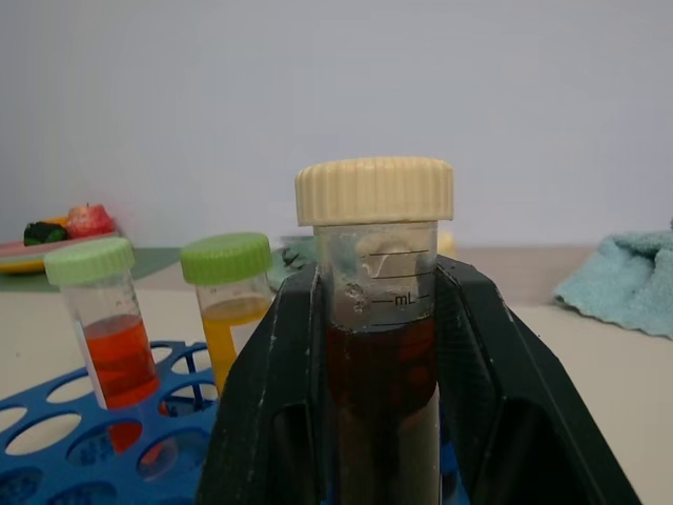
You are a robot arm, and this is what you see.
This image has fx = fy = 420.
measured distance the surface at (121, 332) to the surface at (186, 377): 40 mm.
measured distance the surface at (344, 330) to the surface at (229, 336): 93 mm.
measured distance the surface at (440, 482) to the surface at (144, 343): 154 mm.
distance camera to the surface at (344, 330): 85 mm.
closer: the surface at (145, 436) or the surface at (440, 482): The surface at (440, 482).
